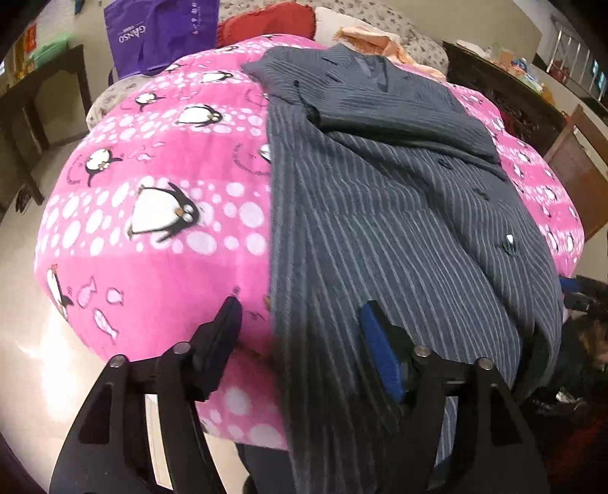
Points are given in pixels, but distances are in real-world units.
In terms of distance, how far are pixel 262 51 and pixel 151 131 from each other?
11.71 inches

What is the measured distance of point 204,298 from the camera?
0.112m

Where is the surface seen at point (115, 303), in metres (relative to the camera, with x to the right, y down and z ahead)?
(-0.106, 0.032, 0.100)

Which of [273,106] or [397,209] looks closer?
[397,209]

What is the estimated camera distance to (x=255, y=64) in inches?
10.91

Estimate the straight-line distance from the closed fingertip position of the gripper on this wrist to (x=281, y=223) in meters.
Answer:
0.055

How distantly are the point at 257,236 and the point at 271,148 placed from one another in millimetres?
96

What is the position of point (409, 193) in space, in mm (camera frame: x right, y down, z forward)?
(90, -45, 176)

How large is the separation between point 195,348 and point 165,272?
0.196 ft

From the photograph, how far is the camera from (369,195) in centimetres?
16.9

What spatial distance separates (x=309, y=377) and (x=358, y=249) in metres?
0.084

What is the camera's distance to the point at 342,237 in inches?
5.90

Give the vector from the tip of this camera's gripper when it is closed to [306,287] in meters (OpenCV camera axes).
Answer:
(0.003, -0.013, -0.003)

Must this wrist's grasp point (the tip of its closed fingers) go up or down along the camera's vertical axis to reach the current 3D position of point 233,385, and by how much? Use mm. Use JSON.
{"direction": "down", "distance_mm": 32}

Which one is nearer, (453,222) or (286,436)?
(286,436)

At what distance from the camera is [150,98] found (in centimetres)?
22.5

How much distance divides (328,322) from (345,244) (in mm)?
53

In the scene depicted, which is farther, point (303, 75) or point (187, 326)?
point (303, 75)

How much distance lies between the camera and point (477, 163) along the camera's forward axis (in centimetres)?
25.9

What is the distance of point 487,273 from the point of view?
5.96 inches

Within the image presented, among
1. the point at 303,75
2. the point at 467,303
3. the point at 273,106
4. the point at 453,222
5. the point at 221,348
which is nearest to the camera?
the point at 221,348

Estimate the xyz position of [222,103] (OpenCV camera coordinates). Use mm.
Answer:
(-94, -174, 232)

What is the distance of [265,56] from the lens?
0.287m

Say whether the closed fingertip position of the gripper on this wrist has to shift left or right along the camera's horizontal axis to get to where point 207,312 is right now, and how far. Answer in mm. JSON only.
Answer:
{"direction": "left", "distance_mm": 47}

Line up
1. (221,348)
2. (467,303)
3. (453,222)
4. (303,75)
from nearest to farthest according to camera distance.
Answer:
(221,348) → (467,303) → (453,222) → (303,75)

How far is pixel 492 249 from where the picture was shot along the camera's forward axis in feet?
0.505

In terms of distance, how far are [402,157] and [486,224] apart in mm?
98
